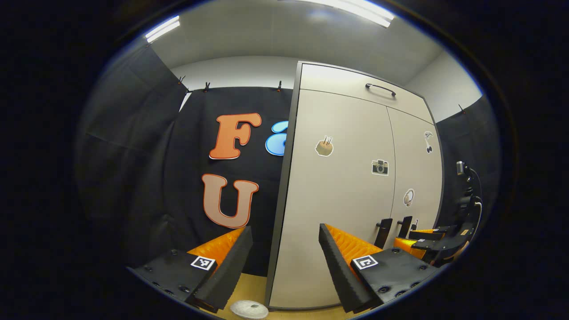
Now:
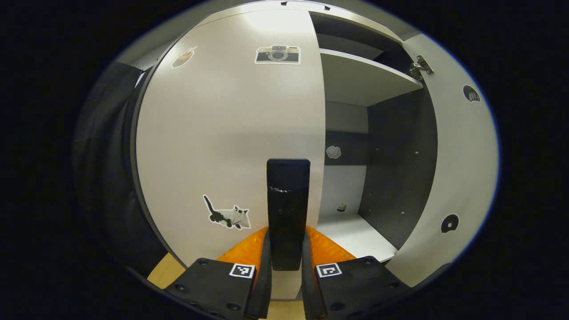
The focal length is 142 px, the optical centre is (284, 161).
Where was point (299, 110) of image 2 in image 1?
[388, 197]
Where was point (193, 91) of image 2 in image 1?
[345, 181]
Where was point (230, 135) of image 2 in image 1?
[364, 208]
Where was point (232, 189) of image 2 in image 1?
[360, 231]
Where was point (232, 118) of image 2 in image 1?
[366, 200]
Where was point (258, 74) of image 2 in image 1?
[376, 178]
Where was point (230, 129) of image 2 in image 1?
[364, 205]
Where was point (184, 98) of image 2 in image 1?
[339, 184]
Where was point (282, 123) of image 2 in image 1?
[382, 203]
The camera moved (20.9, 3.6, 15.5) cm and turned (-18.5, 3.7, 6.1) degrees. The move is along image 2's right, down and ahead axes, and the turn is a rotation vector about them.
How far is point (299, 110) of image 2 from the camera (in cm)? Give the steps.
Match in image 1: (388, 197)
Lens distortion: too large to triangulate
Estimated depth ~ 12.4 cm
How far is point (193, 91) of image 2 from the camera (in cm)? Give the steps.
Match in image 1: (345, 181)
Lens distortion: too large to triangulate
Estimated depth ~ 11.8 cm
